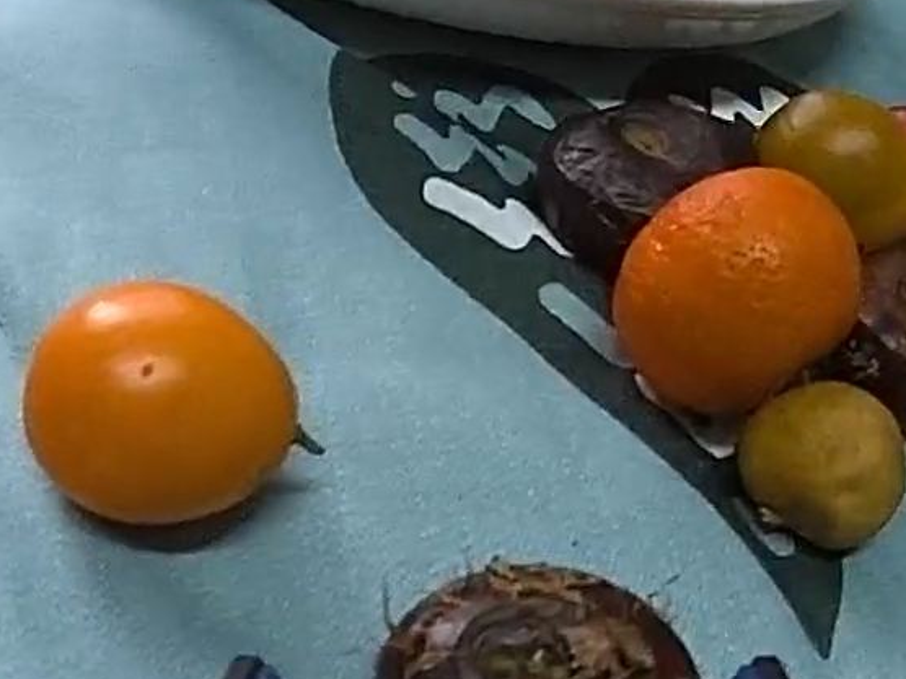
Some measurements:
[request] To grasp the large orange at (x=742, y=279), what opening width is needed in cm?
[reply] 4 cm.
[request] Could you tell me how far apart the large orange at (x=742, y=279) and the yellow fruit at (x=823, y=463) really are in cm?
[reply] 3 cm.
